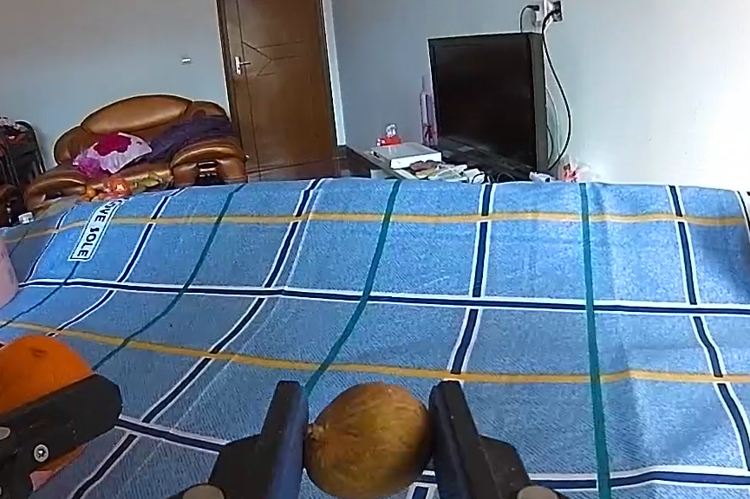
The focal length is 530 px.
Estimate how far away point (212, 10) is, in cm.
388.7
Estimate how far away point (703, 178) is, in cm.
110.8
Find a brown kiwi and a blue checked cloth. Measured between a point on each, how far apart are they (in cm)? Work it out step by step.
Brown kiwi: at (368, 443), depth ~ 10.4 cm
Blue checked cloth: at (432, 290), depth ~ 37.0 cm
Offset in the image plane ~ 4.9 cm
Depth offset = 37.0 - 10.4 = 26.6 cm
Distance = sqrt(offset in the image plane**2 + depth offset**2) = sqrt(4.9**2 + 26.6**2) = 27.0 cm
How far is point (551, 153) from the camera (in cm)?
164.3
